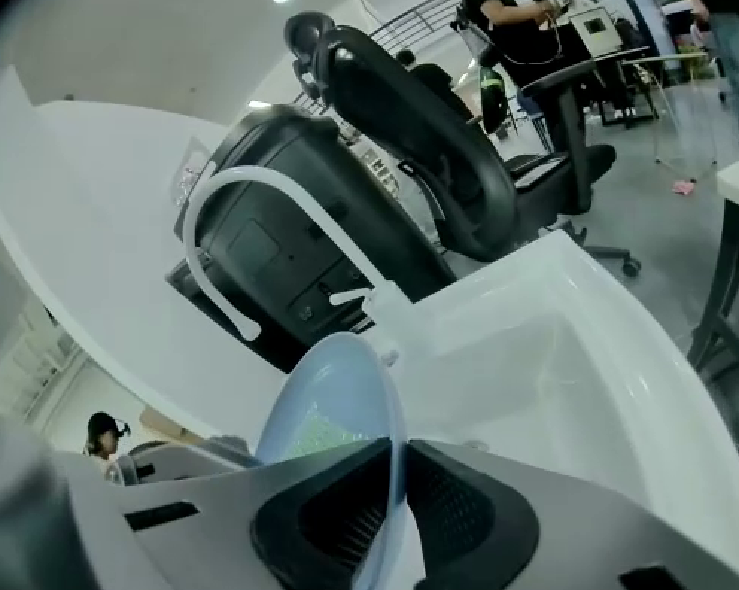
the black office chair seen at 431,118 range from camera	41.6 cm
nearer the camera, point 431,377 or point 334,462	Point 334,462
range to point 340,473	6.6 cm
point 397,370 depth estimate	33.7 cm
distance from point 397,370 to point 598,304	28.7 cm
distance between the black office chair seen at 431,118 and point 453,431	62.0 cm
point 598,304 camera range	16.9 cm
